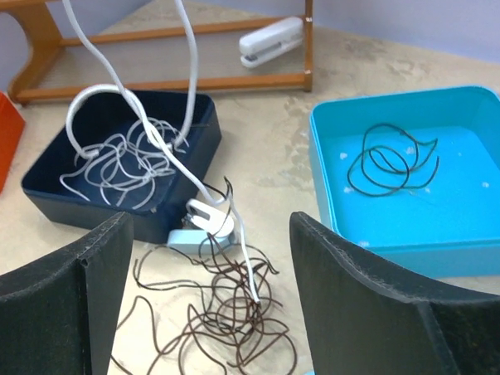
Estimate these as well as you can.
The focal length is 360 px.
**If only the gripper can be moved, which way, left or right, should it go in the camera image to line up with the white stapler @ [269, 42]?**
right

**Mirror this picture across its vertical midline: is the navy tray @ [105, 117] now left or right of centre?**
right

